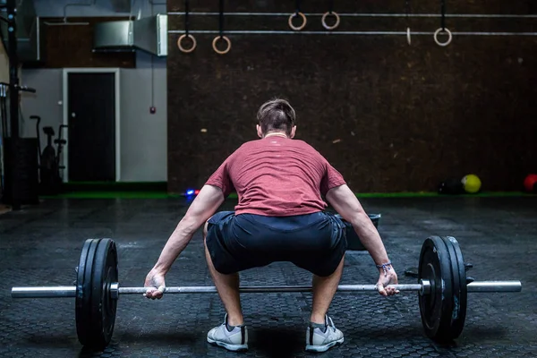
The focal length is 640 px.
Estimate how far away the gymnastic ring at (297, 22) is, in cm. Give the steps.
Endpoints: (297, 11), (297, 31)
Real span: about 23.4 cm
Span in the image = 31 - 11 = 20 px
Depth = focal length * real span / span in the image = 640 * 23.4 / 20 = 748.8 cm
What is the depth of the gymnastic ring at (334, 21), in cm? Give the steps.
Endpoints: (320, 20), (340, 20)
Real span: about 23.5 cm
Span in the image = 340 - 320 = 20 px
Depth = focal length * real span / span in the image = 640 * 23.5 / 20 = 752.0 cm
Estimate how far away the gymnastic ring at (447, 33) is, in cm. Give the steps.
Endpoints: (433, 37), (452, 37)
Real span: about 22.8 cm
Span in the image = 452 - 433 = 19 px
Depth = focal length * real span / span in the image = 640 * 22.8 / 19 = 768.0 cm
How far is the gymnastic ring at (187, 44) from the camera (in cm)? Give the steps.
Endpoints: (176, 43), (196, 43)
Real span: about 24.5 cm
Span in the image = 196 - 176 = 20 px
Depth = focal length * real span / span in the image = 640 * 24.5 / 20 = 784.0 cm
